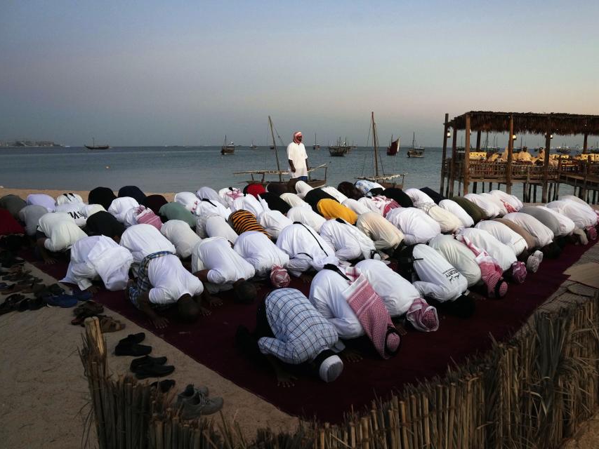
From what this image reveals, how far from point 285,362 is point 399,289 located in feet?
4.38

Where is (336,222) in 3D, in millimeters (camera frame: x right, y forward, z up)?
(517, 6398, 34)

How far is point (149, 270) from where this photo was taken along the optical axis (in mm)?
4594

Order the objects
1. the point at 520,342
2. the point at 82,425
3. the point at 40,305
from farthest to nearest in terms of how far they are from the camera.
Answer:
the point at 40,305 > the point at 82,425 > the point at 520,342

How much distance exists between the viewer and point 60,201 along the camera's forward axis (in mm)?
9088

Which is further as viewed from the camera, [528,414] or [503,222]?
[503,222]

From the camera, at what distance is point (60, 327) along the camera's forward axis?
4445 mm

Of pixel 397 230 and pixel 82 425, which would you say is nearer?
pixel 82 425

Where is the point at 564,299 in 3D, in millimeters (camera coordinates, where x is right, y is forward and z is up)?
(2971, 5094, -837)

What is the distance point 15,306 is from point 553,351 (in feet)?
16.5

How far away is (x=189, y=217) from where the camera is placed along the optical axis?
783 centimetres

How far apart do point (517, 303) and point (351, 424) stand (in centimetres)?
389

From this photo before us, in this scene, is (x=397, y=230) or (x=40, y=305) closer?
(x=40, y=305)

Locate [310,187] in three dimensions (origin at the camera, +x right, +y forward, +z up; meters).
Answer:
(0.24, 10.44, 0.83)

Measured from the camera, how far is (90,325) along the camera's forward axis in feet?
6.68

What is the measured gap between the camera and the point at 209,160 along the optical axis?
6570 cm

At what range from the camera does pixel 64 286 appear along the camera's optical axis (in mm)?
5621

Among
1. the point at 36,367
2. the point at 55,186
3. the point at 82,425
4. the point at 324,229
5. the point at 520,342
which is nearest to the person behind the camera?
the point at 520,342

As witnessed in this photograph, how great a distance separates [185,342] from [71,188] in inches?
1022

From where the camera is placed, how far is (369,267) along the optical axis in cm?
430

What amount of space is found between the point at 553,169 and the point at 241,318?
14011mm

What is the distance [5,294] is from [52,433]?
3.27 metres

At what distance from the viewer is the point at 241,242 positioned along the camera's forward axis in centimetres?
564
